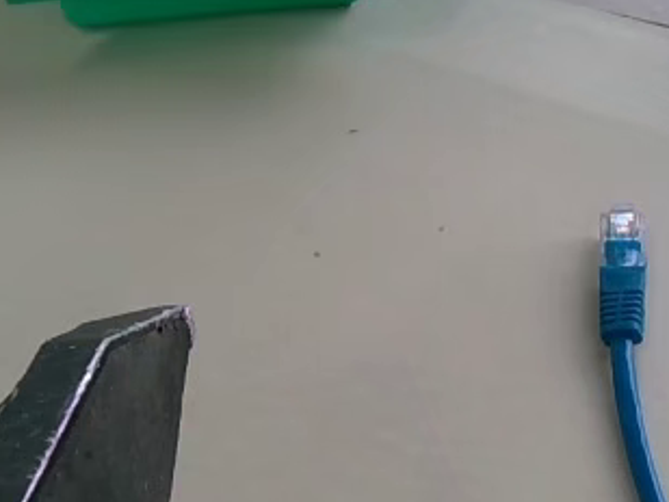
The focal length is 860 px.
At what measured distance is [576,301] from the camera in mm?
208

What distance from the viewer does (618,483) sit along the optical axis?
0.17 m

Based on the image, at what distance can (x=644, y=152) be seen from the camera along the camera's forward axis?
250mm

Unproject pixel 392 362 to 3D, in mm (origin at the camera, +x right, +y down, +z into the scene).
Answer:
(14, 26, 197)

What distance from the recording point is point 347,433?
0.603ft

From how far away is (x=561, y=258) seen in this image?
21.8cm

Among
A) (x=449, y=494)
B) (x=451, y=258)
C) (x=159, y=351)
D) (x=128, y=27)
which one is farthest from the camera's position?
(x=128, y=27)

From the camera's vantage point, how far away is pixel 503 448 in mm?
179

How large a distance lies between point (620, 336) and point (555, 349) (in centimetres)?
1.6

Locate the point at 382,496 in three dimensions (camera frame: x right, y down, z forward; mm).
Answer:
(10, 51, 173)

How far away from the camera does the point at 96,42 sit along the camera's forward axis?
296mm

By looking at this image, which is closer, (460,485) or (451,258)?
(460,485)

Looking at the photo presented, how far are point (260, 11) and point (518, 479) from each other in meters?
0.20

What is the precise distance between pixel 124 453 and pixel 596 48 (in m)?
0.25

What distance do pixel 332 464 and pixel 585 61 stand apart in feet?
0.57

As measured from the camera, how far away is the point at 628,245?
0.21 metres

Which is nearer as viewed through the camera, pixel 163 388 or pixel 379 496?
pixel 163 388

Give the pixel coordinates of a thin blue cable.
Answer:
(631, 384)
